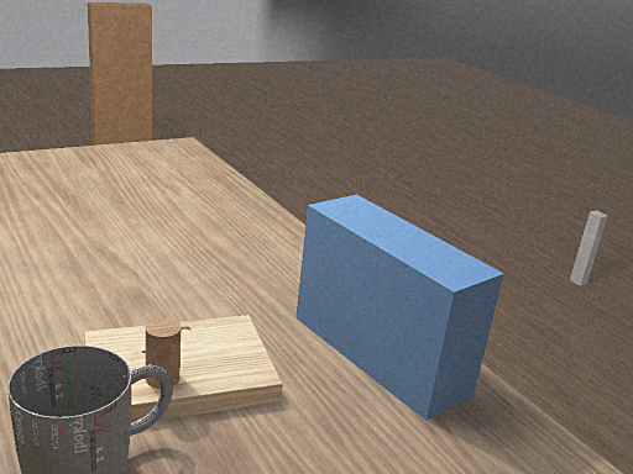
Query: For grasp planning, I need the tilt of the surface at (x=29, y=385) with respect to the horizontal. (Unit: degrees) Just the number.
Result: 89
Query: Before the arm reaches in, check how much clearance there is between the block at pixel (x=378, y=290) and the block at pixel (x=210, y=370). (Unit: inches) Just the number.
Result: 2.4
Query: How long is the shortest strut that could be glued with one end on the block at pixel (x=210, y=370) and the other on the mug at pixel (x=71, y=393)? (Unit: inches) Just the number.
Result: 0.3
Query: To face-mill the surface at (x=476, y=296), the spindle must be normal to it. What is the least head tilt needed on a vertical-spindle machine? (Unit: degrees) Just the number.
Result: 90
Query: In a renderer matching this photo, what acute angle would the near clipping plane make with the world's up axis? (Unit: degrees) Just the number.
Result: 25
